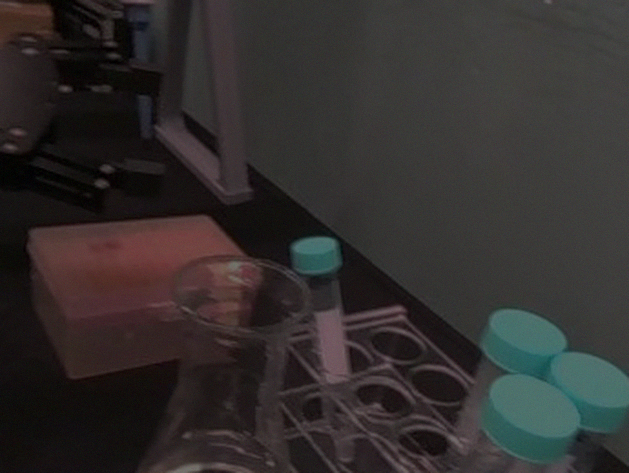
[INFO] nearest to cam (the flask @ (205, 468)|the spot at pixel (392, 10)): The flask @ (205, 468)
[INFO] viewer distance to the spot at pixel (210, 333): 22 centimetres
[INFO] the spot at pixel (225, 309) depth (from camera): 25 centimetres
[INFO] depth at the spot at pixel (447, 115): 100 centimetres
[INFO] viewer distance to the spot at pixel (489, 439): 25 centimetres
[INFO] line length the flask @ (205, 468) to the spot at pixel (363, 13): 99 centimetres
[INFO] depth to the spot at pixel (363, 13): 113 centimetres
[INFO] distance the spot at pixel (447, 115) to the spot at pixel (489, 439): 80 centimetres
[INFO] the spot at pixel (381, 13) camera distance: 109 centimetres
